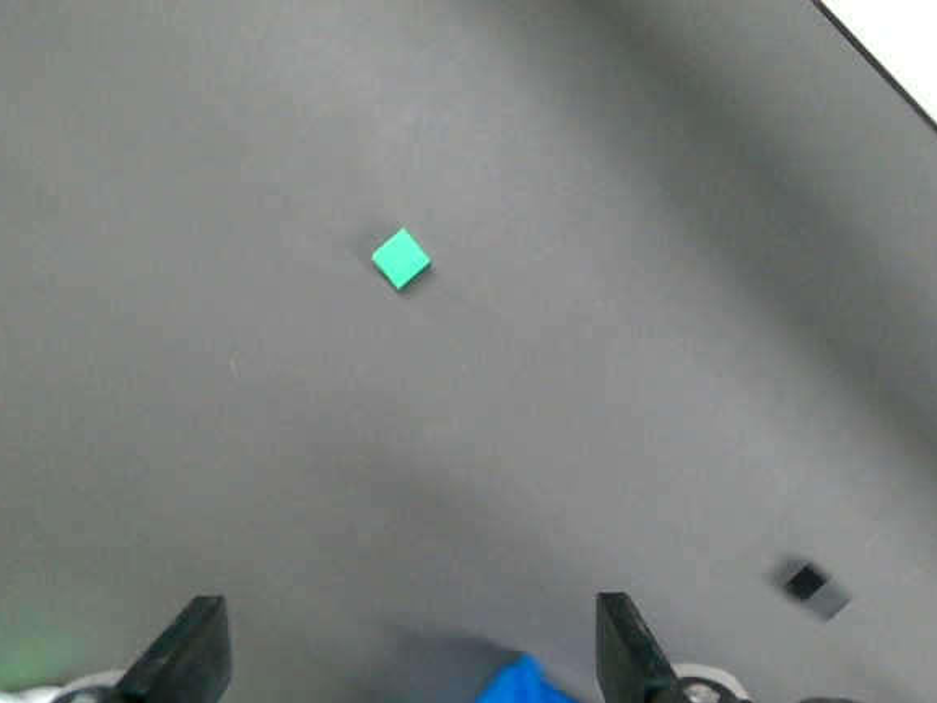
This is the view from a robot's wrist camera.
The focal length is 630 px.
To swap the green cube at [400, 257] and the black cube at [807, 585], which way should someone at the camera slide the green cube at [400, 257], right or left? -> Right.
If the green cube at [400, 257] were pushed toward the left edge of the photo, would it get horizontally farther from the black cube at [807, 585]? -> Yes.
